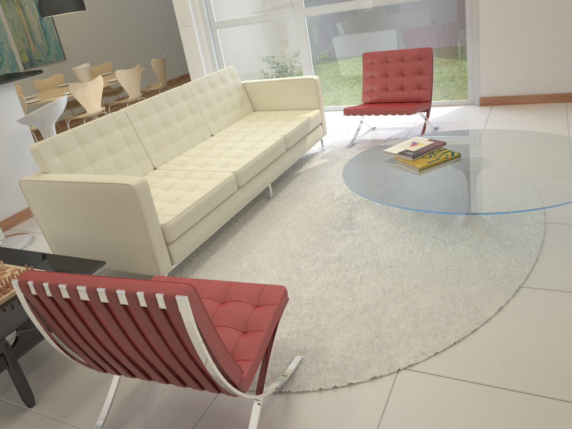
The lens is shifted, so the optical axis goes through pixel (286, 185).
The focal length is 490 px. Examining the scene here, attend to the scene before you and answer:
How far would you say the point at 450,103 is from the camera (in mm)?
5632

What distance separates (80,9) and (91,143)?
425 cm

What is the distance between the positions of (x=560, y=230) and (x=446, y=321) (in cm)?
109

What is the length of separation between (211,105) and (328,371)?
292cm

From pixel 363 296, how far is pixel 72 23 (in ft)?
26.1

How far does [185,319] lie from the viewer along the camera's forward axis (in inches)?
56.4

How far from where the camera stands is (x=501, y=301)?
2.37m

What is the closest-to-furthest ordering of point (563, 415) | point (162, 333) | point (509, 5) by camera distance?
point (162, 333)
point (563, 415)
point (509, 5)

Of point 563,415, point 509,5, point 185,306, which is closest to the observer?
point 185,306

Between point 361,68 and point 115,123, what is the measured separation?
3333 millimetres

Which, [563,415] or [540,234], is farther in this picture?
[540,234]

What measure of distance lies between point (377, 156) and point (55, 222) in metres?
2.11

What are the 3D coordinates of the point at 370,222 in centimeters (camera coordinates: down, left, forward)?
(25, -57, 333)

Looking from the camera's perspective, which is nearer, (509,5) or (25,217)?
(25,217)

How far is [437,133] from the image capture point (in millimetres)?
3584

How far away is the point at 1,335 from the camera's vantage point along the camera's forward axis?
2.07 m

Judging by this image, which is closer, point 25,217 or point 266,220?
point 266,220

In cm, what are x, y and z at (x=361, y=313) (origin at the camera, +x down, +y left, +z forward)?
(64, -38, 246)

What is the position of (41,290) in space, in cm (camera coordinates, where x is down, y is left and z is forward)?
(34, 80, 162)

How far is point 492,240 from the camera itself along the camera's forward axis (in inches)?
113

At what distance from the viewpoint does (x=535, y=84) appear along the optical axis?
5.13 meters

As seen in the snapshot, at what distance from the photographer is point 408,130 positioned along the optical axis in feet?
16.6

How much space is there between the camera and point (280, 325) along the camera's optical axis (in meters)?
2.47
